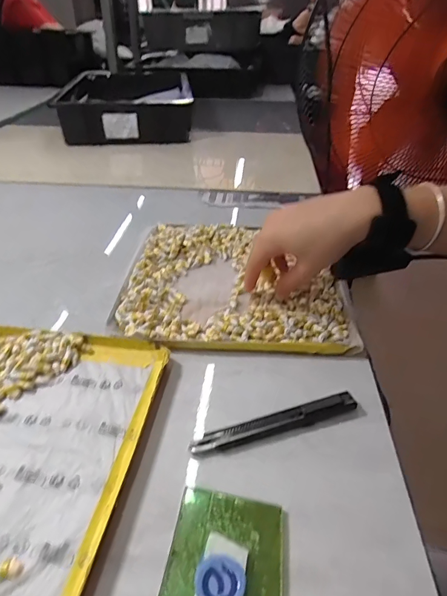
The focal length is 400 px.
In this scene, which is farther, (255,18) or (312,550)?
(255,18)

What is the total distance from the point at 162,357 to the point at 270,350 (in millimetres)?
98

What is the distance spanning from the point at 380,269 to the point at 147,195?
0.400m

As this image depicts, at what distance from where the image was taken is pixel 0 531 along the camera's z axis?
0.244 meters

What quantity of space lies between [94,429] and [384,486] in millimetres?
209

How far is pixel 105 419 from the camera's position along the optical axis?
0.306 meters

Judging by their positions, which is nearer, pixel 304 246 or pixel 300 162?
pixel 304 246

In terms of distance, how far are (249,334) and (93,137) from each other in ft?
2.198

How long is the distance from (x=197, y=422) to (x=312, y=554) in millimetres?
113

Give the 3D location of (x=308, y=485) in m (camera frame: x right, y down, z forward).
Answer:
(0.057, 0.126, 0.270)

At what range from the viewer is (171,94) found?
101.1 centimetres

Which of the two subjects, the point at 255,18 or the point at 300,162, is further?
the point at 255,18

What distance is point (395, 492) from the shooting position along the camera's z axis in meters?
0.264

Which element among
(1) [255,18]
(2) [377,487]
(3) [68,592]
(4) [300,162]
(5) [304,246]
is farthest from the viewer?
(1) [255,18]

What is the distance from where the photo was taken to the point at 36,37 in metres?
1.319

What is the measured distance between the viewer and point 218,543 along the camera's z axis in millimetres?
233

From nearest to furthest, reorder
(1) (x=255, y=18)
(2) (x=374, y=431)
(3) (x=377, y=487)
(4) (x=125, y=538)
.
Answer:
(4) (x=125, y=538)
(3) (x=377, y=487)
(2) (x=374, y=431)
(1) (x=255, y=18)

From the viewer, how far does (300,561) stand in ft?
0.756

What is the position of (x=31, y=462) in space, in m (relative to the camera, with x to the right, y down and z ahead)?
(-0.133, 0.114, 0.278)

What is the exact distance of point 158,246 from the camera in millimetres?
492

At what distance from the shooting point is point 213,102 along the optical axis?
3.955 ft

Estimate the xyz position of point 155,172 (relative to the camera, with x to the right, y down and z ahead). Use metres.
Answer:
(-0.157, -0.288, 0.926)

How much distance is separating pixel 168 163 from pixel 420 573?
85.8 cm
